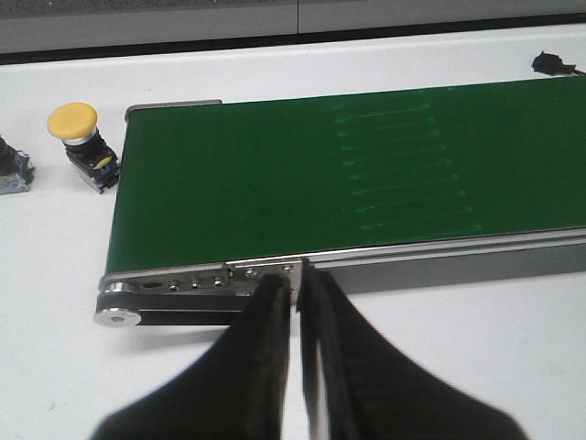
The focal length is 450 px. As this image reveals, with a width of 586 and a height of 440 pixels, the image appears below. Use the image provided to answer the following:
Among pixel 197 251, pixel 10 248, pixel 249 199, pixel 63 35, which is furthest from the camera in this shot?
pixel 63 35

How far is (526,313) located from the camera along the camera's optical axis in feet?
1.12

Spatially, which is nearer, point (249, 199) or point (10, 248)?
point (249, 199)

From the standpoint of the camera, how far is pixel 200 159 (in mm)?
346

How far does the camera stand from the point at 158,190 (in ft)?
1.08

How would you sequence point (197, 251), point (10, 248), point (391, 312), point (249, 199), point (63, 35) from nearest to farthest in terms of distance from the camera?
point (197, 251), point (249, 199), point (391, 312), point (10, 248), point (63, 35)

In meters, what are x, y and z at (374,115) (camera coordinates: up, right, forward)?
(0.069, 0.067, 0.373)

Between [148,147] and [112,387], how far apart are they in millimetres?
176

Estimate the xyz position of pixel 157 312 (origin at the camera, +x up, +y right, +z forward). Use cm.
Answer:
(-7.0, -8.6, 28.3)

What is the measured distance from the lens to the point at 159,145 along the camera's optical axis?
354 millimetres

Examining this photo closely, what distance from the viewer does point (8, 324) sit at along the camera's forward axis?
340mm

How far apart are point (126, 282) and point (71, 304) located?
3.68 inches

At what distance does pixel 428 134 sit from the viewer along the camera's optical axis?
0.36 m

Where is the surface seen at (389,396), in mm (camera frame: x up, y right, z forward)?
(-28, 14, 64)

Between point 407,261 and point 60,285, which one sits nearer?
point 407,261

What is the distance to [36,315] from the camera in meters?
0.34

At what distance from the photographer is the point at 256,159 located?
0.35 metres

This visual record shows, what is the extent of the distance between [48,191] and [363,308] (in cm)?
30.0

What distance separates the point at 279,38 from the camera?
54.1 cm

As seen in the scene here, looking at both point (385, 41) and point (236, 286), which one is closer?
point (236, 286)

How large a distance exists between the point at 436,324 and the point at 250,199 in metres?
0.17

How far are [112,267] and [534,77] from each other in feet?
1.55

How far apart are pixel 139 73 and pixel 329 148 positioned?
0.27 meters
